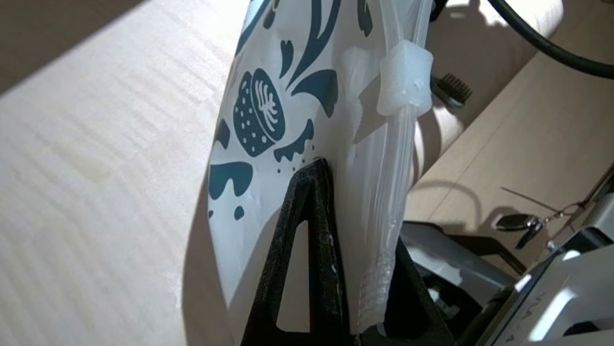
(1) Give me the range from the camera to point (528, 200).
Solution: roughly 4.1 feet
(2) Work out how far point (612, 134) is from the camera's viewpoint.
Solution: roughly 4.6 feet
(3) 0.63 feet: is point (166, 216) farther than that from the camera?
Solution: yep
(4) Depth-wise, which is further back, point (54, 243) or point (564, 149)?
Solution: point (564, 149)
(5) Tell me how far into the scene point (459, 169) sits, measured from the camera.
Solution: roughly 4.0 feet
(6) Does point (484, 256) sit beyond the 5 feet mark from the camera?
Solution: nope
